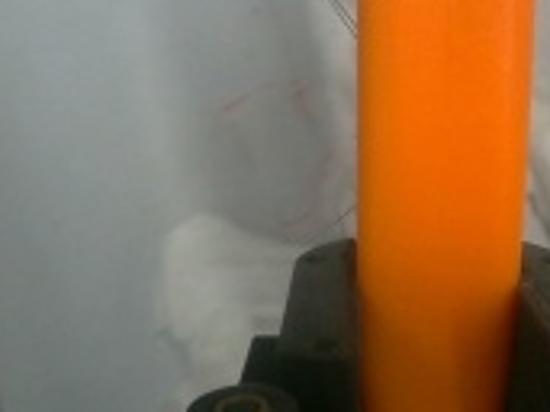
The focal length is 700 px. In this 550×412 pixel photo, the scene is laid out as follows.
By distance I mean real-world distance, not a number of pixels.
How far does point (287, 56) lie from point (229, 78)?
2.0 cm

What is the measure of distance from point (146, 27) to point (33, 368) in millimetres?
111

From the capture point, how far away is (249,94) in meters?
0.225

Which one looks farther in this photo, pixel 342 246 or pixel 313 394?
pixel 342 246

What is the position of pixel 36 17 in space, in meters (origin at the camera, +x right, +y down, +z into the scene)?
(-0.075, -0.059, 0.239)

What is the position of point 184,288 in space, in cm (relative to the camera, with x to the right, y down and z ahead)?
(-2.6, 2.4, 20.8)

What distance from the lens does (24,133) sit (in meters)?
0.228

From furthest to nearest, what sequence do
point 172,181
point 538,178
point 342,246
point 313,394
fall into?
point 172,181 > point 538,178 > point 342,246 > point 313,394

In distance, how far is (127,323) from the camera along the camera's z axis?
8.18 inches

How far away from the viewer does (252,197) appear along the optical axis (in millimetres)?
214

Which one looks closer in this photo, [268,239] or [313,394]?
[313,394]

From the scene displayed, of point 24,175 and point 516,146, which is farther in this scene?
point 24,175

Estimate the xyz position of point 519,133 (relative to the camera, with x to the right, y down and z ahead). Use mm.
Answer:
(31, -9, 85)

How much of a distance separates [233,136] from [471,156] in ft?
0.466

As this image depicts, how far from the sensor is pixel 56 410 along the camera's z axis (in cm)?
20.3

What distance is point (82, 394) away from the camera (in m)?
0.203

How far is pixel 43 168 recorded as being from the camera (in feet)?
0.736

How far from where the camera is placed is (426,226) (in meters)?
0.086

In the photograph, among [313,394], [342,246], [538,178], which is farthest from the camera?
[538,178]

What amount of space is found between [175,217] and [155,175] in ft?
0.048

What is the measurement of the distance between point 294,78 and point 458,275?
0.485 ft

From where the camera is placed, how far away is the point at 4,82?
23.4cm
